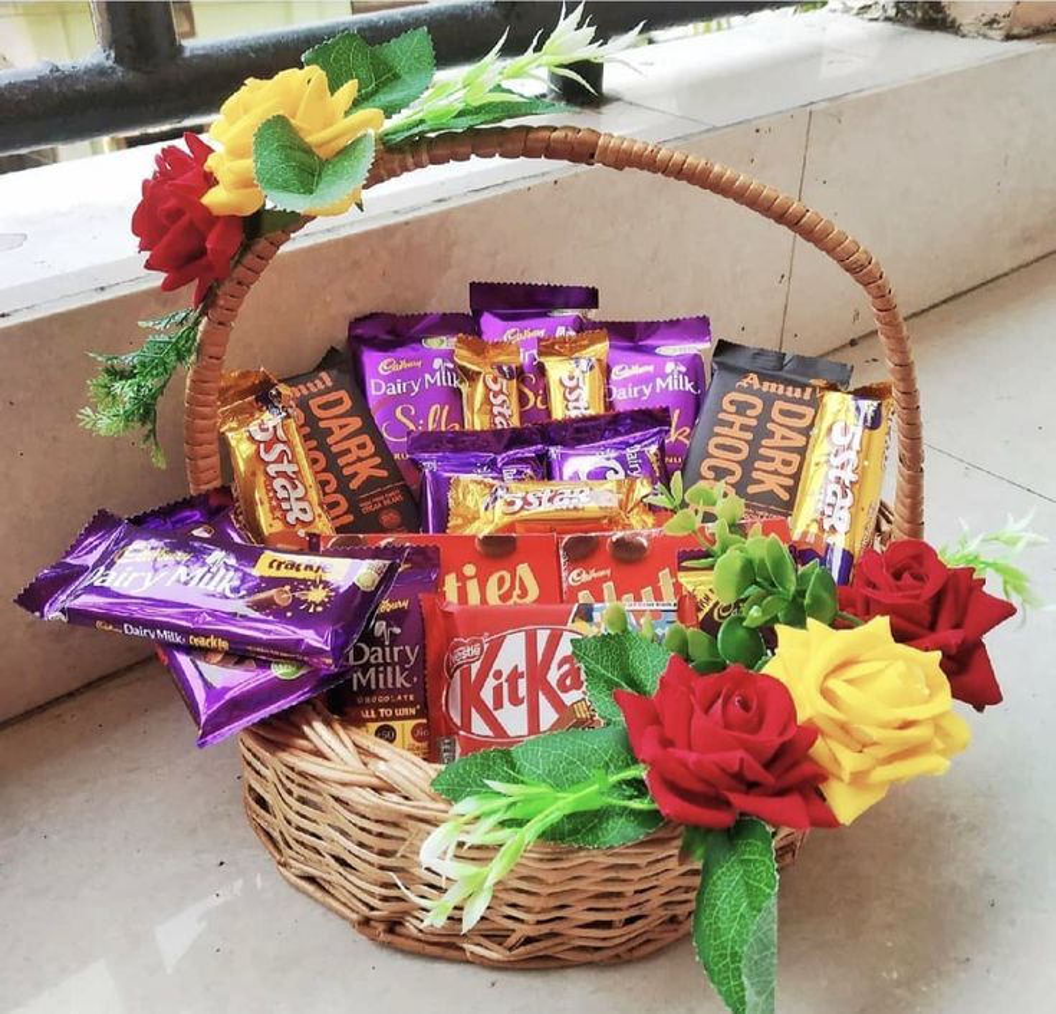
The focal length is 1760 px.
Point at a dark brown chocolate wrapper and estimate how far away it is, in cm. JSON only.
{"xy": [349, 453], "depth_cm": 92.0}
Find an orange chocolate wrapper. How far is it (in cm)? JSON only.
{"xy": [546, 506], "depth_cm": 88.3}
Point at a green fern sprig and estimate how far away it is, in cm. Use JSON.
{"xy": [141, 379], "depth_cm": 82.0}
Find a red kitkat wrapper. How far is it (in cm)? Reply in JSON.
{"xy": [500, 675], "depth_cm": 81.0}
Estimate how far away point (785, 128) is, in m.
1.142
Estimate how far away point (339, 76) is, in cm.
78.9
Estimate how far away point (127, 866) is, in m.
0.830
